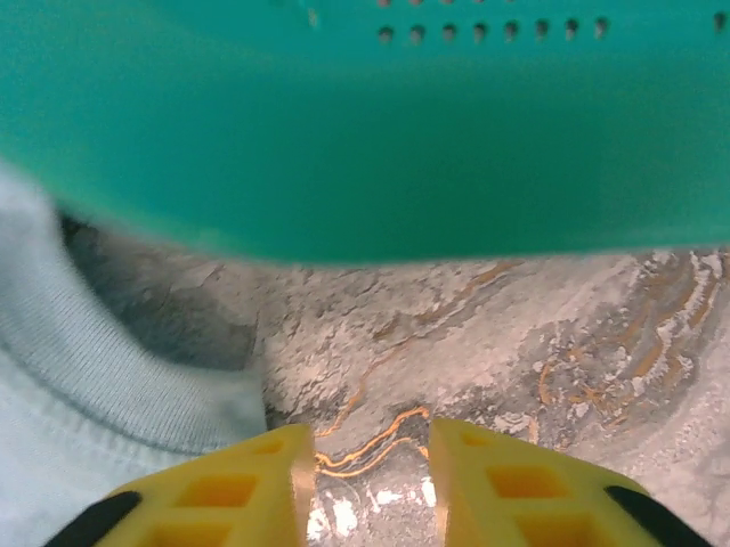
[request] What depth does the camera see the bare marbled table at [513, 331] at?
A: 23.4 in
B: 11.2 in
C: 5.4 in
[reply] C
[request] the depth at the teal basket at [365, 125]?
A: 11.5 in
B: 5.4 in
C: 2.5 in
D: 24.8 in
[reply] B
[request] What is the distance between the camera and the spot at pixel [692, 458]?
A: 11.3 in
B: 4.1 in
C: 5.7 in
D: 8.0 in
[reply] C
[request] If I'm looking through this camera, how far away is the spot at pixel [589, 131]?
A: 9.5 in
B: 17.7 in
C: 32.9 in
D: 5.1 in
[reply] D
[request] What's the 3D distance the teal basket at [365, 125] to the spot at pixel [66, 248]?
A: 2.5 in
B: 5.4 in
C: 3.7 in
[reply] C
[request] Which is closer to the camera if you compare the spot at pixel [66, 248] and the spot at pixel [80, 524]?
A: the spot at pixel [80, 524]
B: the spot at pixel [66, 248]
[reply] A
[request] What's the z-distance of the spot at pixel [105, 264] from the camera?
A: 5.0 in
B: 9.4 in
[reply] A
